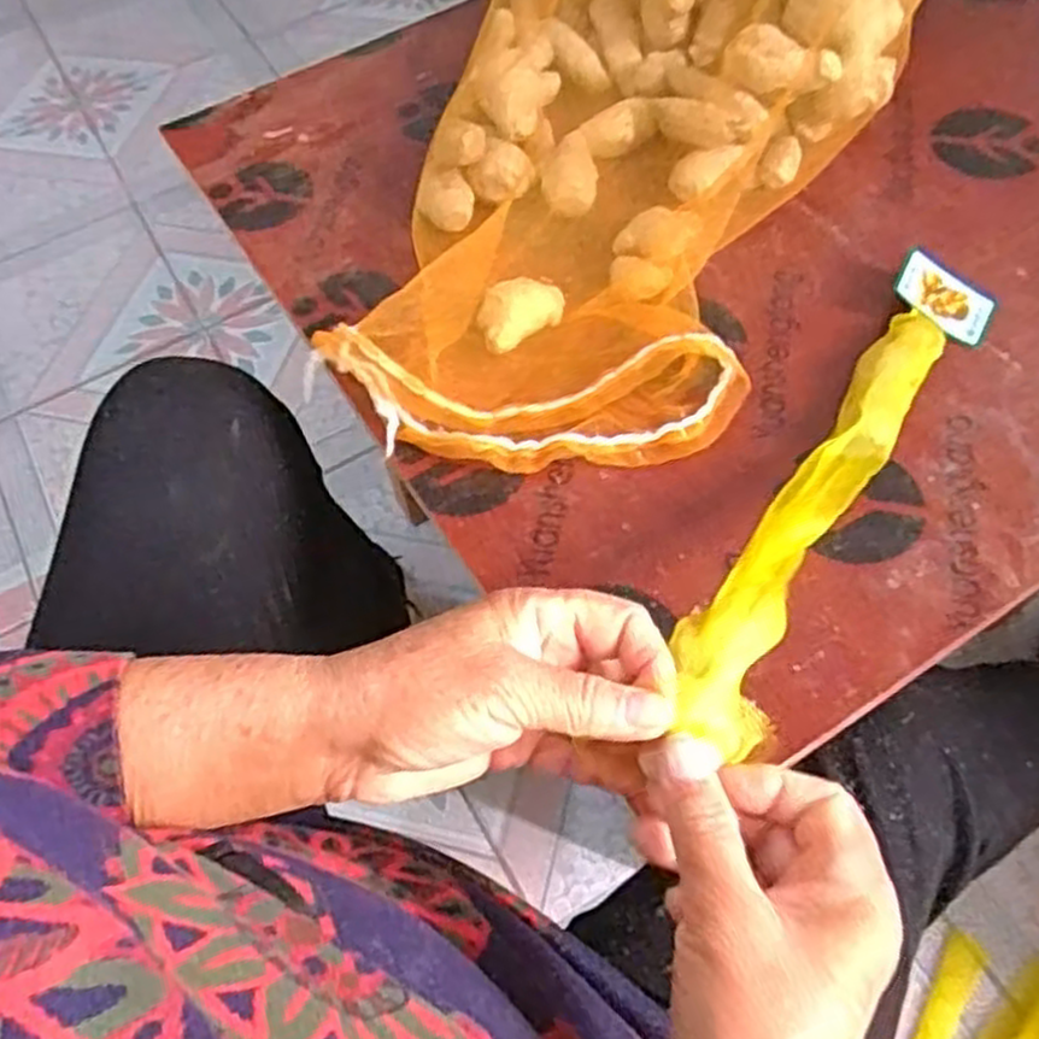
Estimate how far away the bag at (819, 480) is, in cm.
42.8
